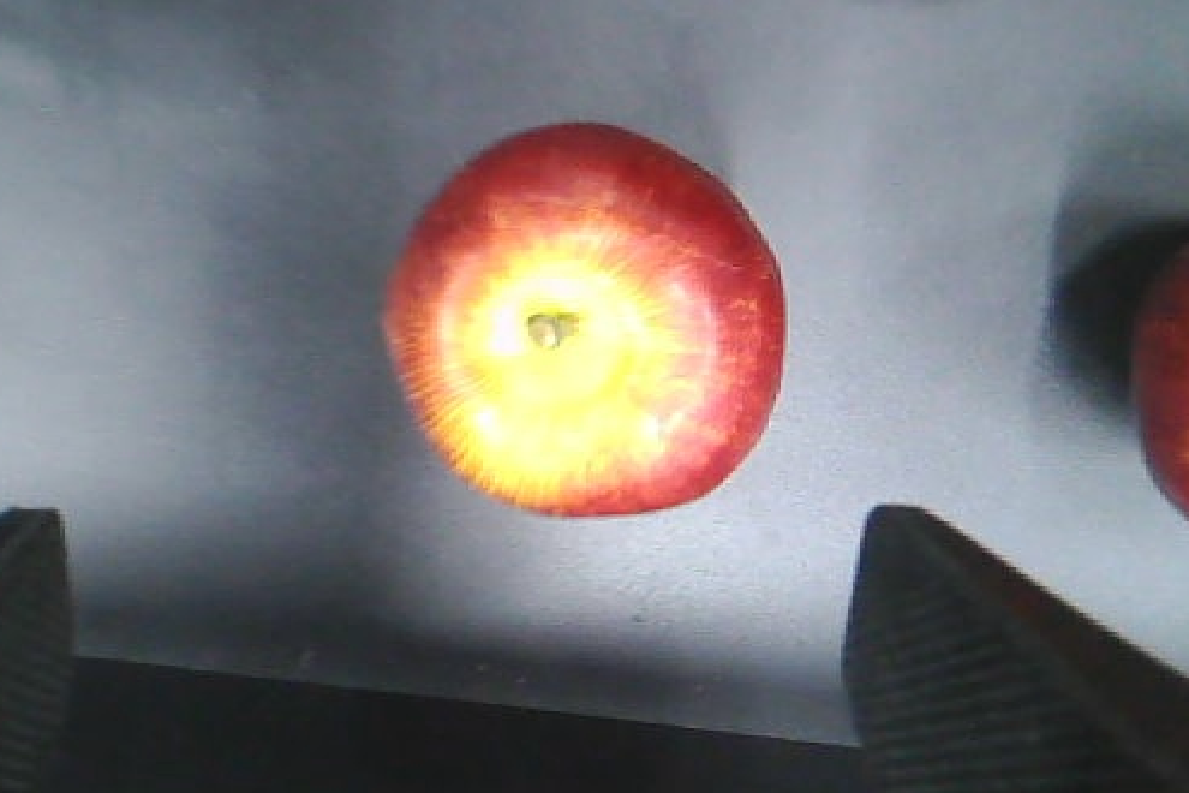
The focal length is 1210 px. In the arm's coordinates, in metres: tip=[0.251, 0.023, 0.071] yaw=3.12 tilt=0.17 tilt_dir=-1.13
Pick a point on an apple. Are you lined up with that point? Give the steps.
Apple: pixel (584, 311)
Going straight down, the gripper lands at: (495, 382)
Error right in the image ~ 0.015 m
Error up in the image ~ 0.013 m
Image right, in the arm's axes = (cos(yaw), sin(yaw)) = (cos(3.12), sin(3.12)) = (-1.000, 0.022)
Image up, in the arm's axes = (-sin(yaw), cos(yaw)) = (-0.022, -1.000)
Move = error right * image right + error up * image up = 0.015 * (-1.000, 0.022) + 0.013 * (-0.022, -1.000) = (-0.015, -0.013) m
Goal = tip + move = (0.251, 0.023) + (-0.015, -0.013) = (0.236, 0.010) m
Distance to move = sqrt((-0.015)**2 + (-0.013)**2) = 0.01985 m
Lined up (within 0.02 m)? 0.01985 < 0.02, so yes
